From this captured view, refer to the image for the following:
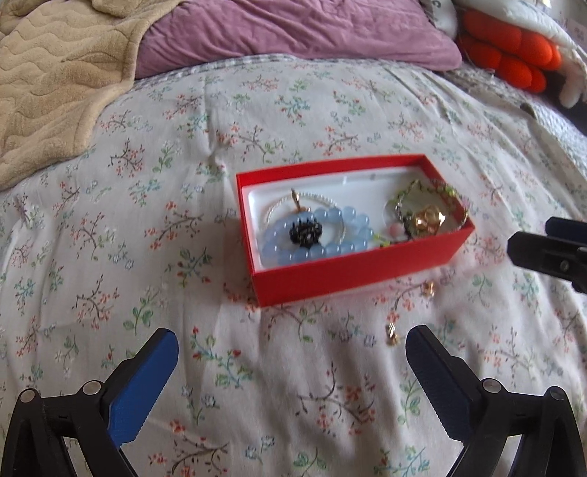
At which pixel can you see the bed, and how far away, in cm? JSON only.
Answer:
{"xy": [147, 220], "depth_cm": 24.2}

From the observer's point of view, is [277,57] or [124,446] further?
[277,57]

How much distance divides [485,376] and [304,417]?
0.491ft

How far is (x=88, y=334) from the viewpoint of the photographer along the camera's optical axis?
6.89 inches

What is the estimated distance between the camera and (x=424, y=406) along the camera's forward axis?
0.155 metres

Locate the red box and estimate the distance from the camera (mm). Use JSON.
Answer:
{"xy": [352, 272], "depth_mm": 188}

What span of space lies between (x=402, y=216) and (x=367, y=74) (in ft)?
1.044

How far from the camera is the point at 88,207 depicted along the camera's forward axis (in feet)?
0.851

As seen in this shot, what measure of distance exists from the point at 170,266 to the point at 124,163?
0.622 feet

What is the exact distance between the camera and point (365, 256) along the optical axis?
17.4cm

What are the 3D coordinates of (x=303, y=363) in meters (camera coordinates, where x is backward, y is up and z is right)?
(-0.178, -0.083, 0.007)

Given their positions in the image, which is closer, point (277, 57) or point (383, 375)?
point (383, 375)

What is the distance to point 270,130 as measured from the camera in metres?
0.312

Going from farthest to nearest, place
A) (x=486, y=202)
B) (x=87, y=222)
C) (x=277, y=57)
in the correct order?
(x=277, y=57) > (x=486, y=202) > (x=87, y=222)

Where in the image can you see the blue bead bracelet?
(316, 239)

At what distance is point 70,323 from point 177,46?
537mm

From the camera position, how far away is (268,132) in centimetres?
31.0

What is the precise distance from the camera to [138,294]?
199 mm

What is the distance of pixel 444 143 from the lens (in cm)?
32.3

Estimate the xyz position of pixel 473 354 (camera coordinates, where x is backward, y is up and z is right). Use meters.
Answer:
(-0.171, -0.089, 0.147)
